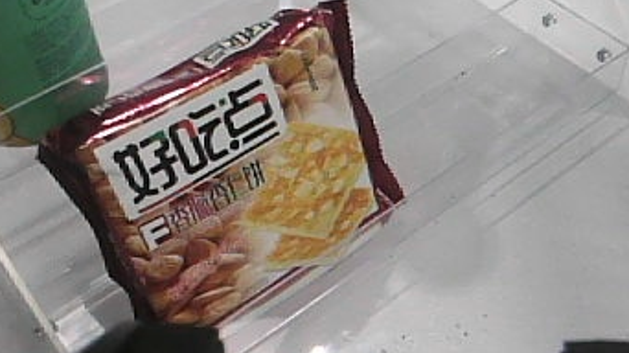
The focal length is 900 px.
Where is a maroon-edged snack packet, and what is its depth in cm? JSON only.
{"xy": [225, 179], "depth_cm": 38.1}
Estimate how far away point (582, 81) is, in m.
0.546
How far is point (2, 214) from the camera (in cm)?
48.3
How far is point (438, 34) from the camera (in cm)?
57.8
